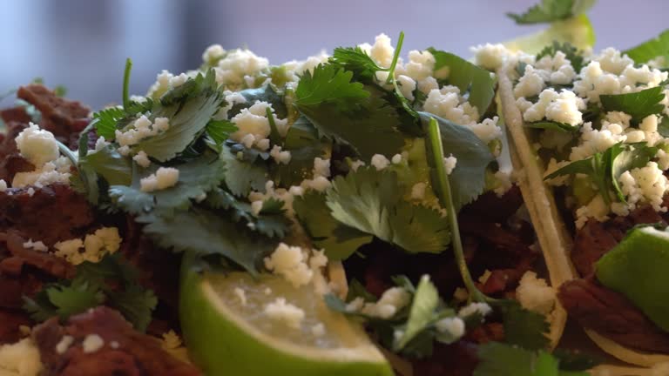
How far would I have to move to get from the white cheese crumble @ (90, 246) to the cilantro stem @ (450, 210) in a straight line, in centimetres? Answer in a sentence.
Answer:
A straight line from the white cheese crumble @ (90, 246) to the cilantro stem @ (450, 210) would be 8 centimetres long.
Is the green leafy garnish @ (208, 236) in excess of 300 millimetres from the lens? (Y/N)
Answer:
N.
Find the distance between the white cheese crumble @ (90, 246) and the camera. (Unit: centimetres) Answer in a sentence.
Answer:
From the viewpoint of this photo, the white cheese crumble @ (90, 246) is 26 centimetres away.
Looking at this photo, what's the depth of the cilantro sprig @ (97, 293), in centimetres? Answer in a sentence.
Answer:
Measured from the camera, the cilantro sprig @ (97, 293) is 24 centimetres away.
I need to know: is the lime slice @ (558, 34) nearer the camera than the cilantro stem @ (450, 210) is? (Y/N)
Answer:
N.
